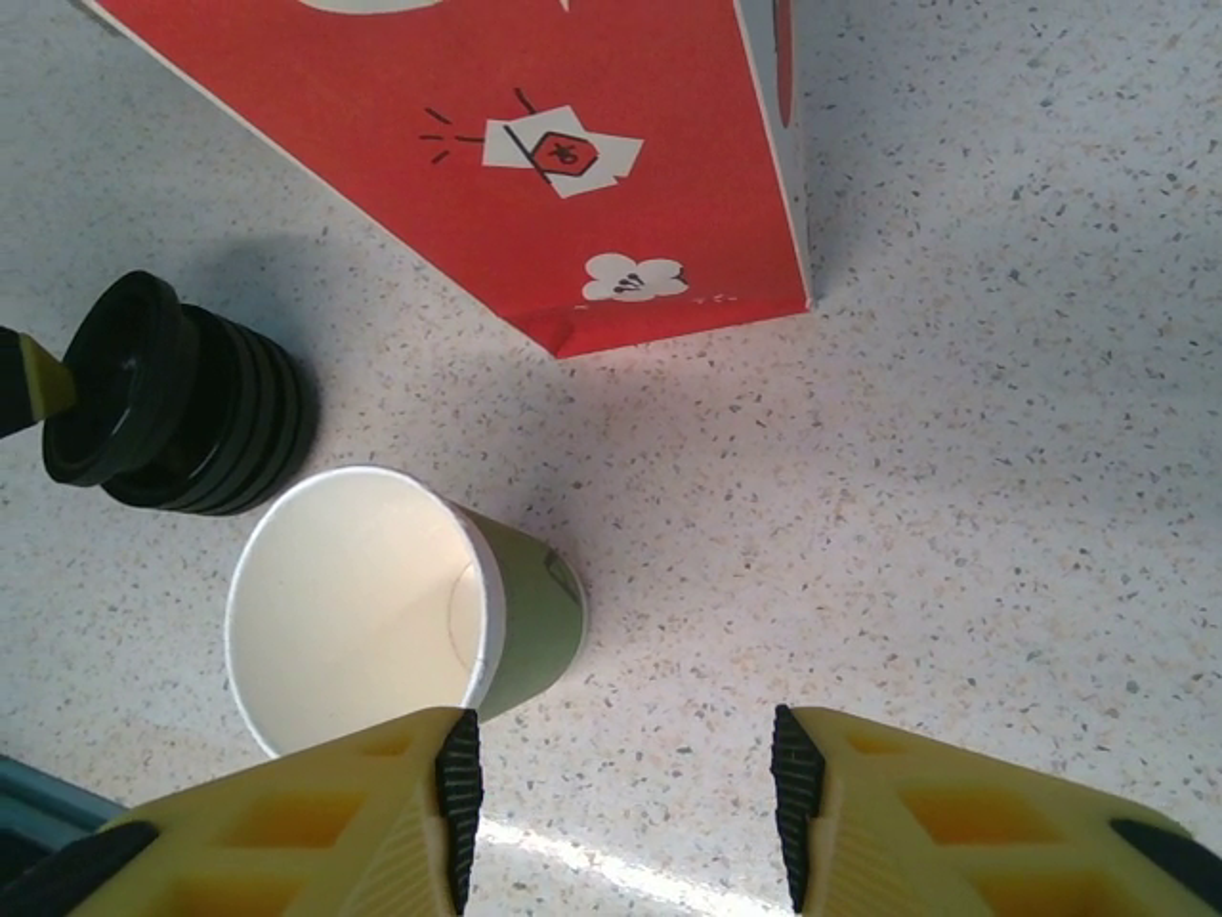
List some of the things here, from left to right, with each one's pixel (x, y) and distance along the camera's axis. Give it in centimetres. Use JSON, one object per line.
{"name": "black plastic lid", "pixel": [132, 360], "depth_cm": 31.1}
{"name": "green paper cup", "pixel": [363, 597], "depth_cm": 26.9}
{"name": "red cardboard box", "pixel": [598, 174], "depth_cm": 19.6}

